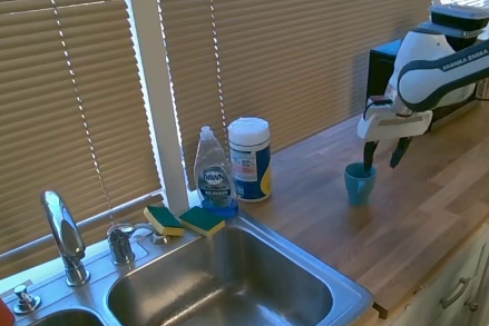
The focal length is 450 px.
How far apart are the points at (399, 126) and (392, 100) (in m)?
0.075
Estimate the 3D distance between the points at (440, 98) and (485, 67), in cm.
9.7
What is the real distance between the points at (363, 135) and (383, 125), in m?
0.053
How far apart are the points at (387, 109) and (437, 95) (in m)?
0.185
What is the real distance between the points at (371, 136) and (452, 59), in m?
0.270
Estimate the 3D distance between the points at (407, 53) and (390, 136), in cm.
19.5
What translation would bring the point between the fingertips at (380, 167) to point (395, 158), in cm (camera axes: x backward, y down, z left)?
-0.4, -2.2, -4.0
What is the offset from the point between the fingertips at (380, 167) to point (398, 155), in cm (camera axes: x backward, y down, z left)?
0.4, -3.0, -4.3
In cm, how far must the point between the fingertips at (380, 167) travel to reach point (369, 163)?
6.0
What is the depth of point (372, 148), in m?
1.052
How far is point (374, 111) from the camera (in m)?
0.988
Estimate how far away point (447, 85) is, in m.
0.808
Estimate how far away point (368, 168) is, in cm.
109.0
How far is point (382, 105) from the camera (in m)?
0.994
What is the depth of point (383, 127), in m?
1.018
